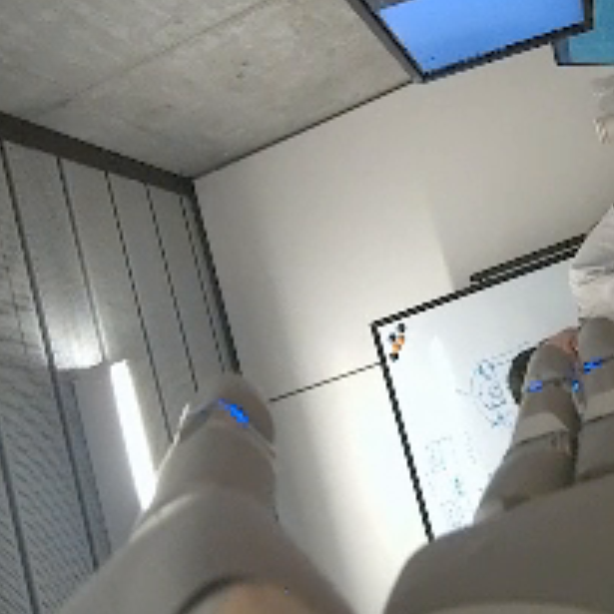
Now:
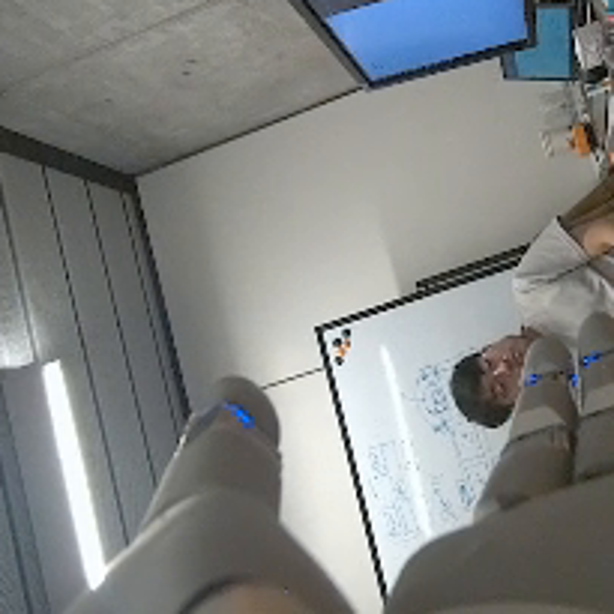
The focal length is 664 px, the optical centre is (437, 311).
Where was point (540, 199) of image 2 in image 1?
[597, 187]
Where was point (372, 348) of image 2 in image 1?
[427, 344]
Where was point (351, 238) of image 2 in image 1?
[404, 232]
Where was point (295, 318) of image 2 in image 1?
[349, 315]
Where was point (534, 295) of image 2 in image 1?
[592, 286]
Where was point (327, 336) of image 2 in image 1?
[382, 332]
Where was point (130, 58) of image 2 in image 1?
[186, 62]
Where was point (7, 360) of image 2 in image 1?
[77, 361]
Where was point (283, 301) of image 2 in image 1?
[337, 297]
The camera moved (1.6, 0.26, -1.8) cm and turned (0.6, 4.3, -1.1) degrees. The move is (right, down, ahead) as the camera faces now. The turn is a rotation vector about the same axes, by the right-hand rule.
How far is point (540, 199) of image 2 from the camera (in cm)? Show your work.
In image 1: (597, 187)
Lens distortion: small, but non-square pixels can throw off triangulation
Depth ≈ 239.3 cm
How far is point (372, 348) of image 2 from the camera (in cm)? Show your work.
In image 1: (427, 344)
Lens distortion: small
Corrected for the turn = (427, 344) rotated by (-0.6, -4.3, 1.1) degrees = (376, 350)
Disparity in x = 376 - 372 = 4 px, too small to triangulate
Depth ≈ 211.1 cm
